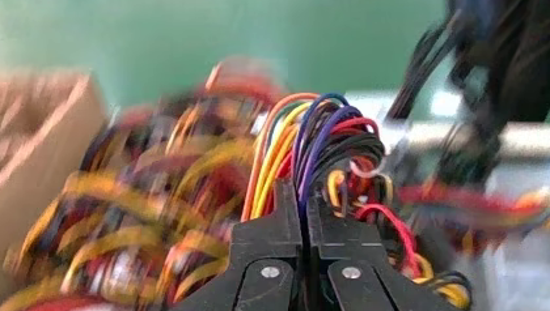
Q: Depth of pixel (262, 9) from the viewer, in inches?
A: Maybe 123.2 in.
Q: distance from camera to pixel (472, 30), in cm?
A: Roughly 201.1 cm.
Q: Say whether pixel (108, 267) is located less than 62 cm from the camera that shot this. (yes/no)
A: yes
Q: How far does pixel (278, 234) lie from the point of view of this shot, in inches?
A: Depth: 5.3 in.
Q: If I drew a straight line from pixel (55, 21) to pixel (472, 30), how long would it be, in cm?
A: roughly 231.6 cm
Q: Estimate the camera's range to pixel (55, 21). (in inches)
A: 128.2 in from the camera.
